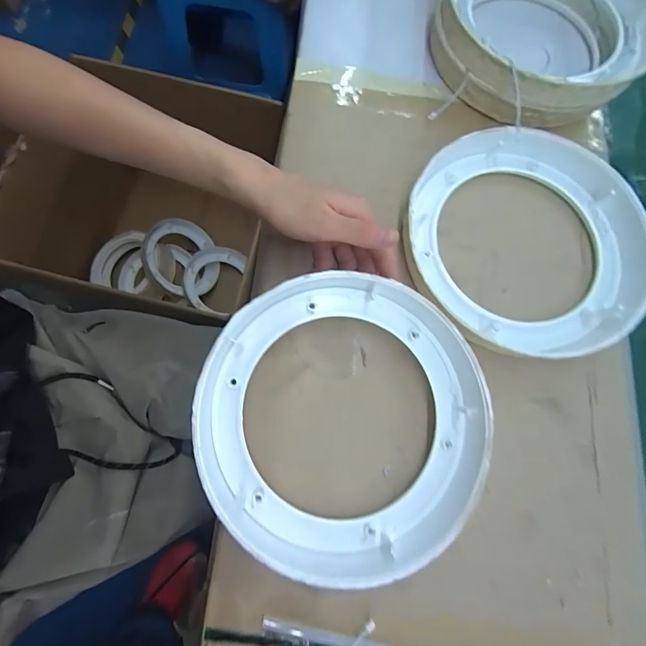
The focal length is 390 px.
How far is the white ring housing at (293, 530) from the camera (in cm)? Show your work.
Opposite edges: (337, 270), (337, 590)
Actual size ≈ 24.2 cm
Apparent size = 590 - 270 = 320 px
Depth = focal length · actual size / apparent size = 390 · 24.2 / 320 = 29.5 cm
